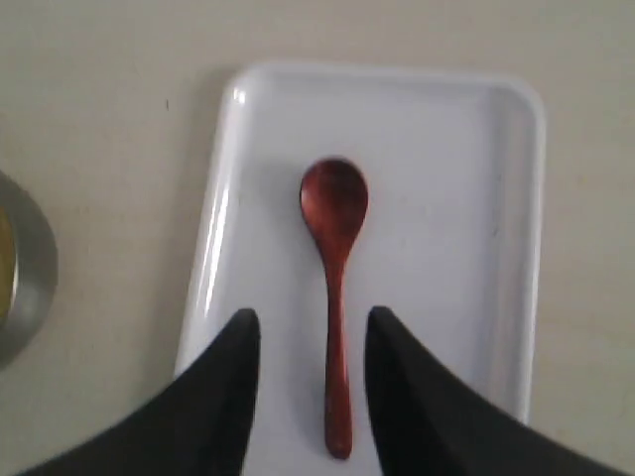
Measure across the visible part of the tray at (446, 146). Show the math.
True size ≈ 19.4 cm
Edges: (195, 263), (535, 286)
Size in the image = √((535 - 195)² + (286 - 263)²) = 341 px
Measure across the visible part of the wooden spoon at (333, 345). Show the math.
True size ≈ 16.5 cm
Edges: (333, 158), (333, 456)
Size in the image = 456 - 158 = 298 px
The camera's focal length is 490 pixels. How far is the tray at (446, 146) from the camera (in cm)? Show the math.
Distance = focal length · true size / size in the image = 490 · 19.4 / 341 = 27.9 cm
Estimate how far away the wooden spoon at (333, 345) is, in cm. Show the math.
Distance = focal length · true size / size in the image = 490 · 16.5 / 298 = 27.1 cm
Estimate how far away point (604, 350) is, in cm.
26.6
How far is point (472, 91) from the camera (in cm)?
30.7
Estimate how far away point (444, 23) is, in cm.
32.2
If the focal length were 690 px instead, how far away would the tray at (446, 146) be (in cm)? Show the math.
Distance = focal length · true size / size in the image = 690 · 19.4 / 341 = 39.3 cm
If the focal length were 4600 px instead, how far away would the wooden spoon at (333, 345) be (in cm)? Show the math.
Distance = focal length · true size / size in the image = 4600 · 16.5 / 298 = 254.7 cm
